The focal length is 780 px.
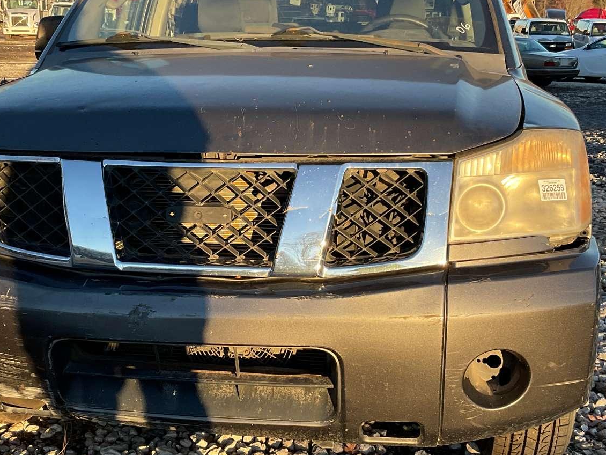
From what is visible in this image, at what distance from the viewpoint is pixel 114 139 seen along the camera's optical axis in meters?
2.17

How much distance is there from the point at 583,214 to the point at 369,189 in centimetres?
63

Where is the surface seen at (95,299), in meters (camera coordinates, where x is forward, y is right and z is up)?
(2.12, -0.57, -0.20)

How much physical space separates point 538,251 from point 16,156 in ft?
5.00

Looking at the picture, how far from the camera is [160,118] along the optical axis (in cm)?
220

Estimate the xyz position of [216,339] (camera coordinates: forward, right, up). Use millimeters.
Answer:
(2080, -233, -300)

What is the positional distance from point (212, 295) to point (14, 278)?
0.59 meters

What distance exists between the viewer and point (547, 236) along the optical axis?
7.38ft

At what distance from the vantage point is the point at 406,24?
3.41m

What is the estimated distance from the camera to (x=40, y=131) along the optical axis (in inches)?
88.3

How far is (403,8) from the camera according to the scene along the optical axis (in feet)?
11.4

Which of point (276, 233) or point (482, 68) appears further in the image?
point (482, 68)

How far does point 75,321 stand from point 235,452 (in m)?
0.95

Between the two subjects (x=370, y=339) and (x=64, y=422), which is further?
(x=64, y=422)

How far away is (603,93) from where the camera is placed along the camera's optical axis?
63.6ft

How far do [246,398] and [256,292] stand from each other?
327 millimetres

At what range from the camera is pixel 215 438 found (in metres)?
2.89

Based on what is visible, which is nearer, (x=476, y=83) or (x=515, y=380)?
(x=515, y=380)

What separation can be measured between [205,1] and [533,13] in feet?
84.5

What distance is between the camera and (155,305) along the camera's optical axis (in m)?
2.11

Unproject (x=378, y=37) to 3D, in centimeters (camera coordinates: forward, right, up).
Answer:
(327, 31, 78)
